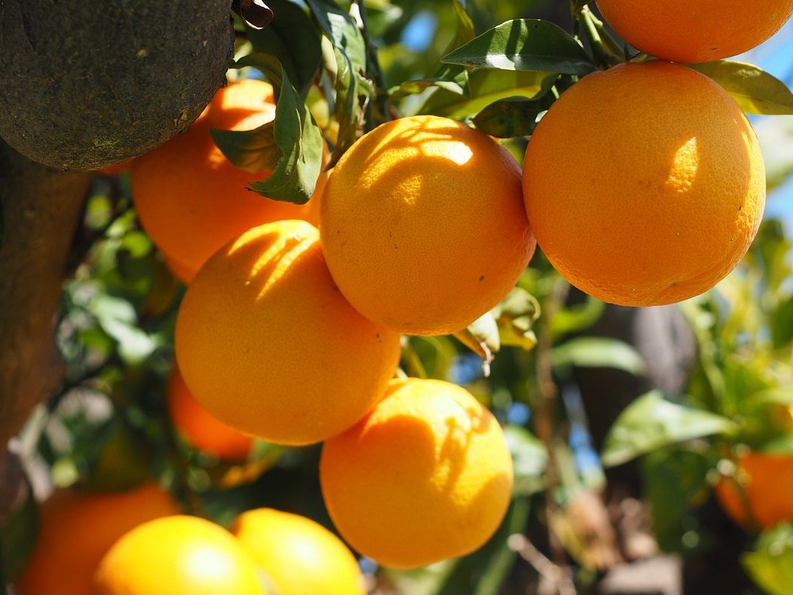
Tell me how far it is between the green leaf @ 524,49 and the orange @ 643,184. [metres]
0.062 m
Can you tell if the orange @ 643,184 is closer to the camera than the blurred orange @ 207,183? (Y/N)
Y
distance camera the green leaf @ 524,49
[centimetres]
43.9 cm
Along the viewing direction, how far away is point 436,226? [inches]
17.0 in
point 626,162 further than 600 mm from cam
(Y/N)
N
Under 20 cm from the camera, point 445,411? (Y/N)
N
